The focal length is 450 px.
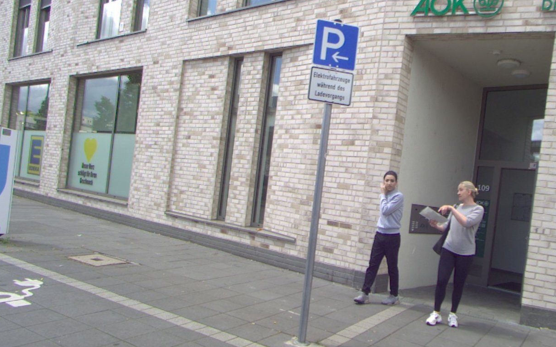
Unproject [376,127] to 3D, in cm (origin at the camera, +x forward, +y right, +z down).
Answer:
(675, 151, -67)

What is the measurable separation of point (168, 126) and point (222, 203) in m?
2.36

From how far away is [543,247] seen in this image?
5.47m

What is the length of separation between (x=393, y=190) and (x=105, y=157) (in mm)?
9324

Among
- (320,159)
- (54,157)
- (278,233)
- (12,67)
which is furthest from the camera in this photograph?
(12,67)

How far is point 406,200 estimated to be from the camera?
575 cm

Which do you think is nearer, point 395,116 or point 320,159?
point 395,116

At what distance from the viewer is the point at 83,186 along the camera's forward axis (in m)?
13.6

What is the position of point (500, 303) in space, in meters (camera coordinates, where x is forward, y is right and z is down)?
(6.76, 3.58, 2.02)

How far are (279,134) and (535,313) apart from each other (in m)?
4.99

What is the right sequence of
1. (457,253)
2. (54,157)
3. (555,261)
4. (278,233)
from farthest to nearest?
(54,157)
(278,233)
(555,261)
(457,253)

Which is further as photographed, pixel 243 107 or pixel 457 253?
pixel 243 107

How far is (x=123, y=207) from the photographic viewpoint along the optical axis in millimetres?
11550

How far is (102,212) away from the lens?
1228 centimetres

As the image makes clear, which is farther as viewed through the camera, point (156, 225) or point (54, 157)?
point (54, 157)

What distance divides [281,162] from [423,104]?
264 cm

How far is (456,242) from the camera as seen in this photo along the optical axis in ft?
16.6

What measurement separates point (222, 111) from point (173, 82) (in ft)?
6.03

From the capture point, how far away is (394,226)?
18.8ft

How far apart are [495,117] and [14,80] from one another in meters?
16.0

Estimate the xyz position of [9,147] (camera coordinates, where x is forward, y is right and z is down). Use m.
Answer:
(7.97, -4.30, -0.38)

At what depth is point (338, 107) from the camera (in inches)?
167

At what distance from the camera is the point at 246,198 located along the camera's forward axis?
867 cm
